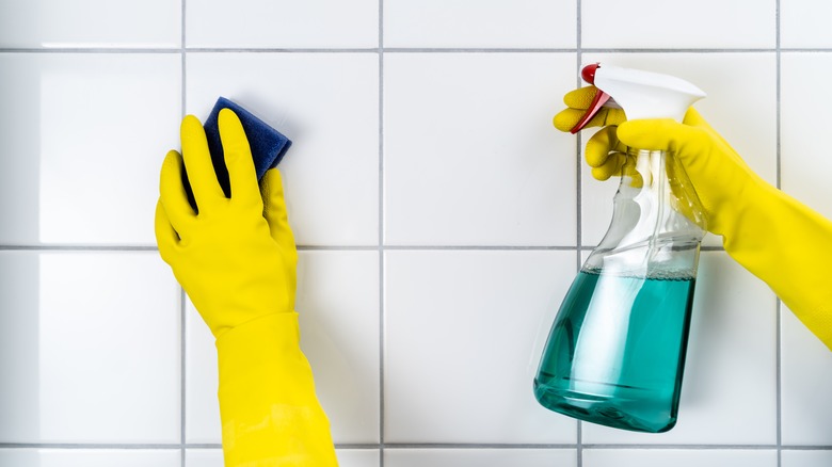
What is the depth value of the blue sponge at pixel (257, 142)? Use cm. Leave out the unit.
71.6
So how far away from us is the point at (85, 230) in this picture? Use cm. Leave out the unit.
74.8
What is the distance between the camera and the spray bottle at pixel (630, 278)? Use cm. Leave out the unit.
66.0
What's the length of the vector from the blue sponge at pixel (257, 142) to the white spray nozzle at pixel (638, 93)? Use cm. Leave out the unit.
29.1
